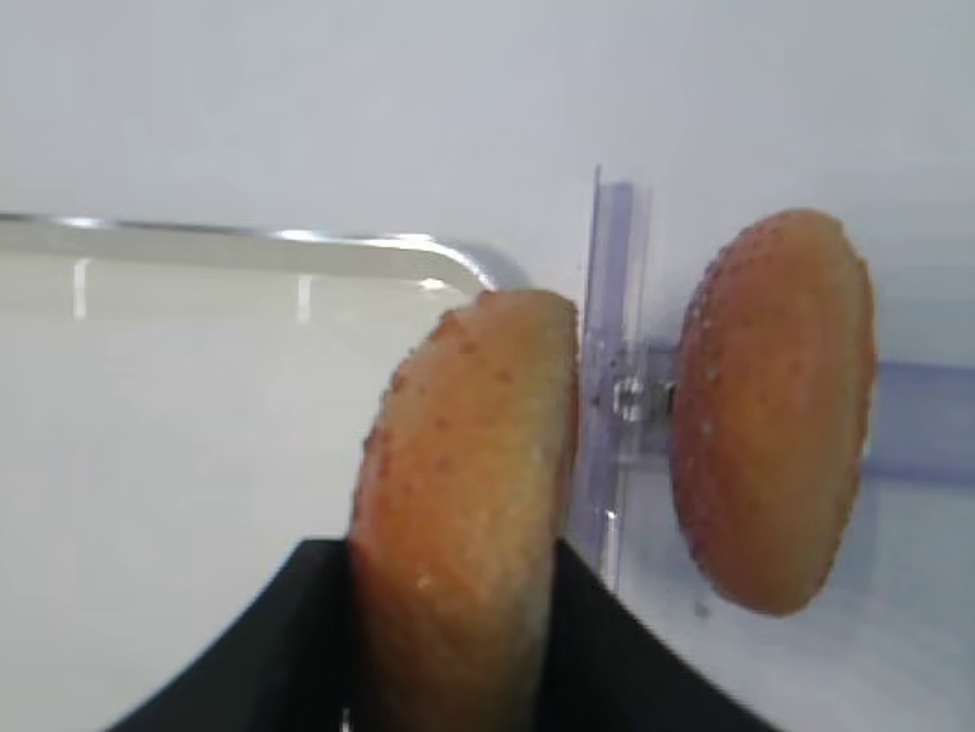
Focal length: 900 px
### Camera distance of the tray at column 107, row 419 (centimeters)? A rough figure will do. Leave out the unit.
30

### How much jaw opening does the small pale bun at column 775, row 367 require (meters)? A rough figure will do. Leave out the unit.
0.04

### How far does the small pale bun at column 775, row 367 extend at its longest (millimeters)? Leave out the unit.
85

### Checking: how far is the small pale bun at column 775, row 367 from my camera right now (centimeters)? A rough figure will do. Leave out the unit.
17

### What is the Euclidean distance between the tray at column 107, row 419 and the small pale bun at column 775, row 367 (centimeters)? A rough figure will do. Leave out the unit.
22

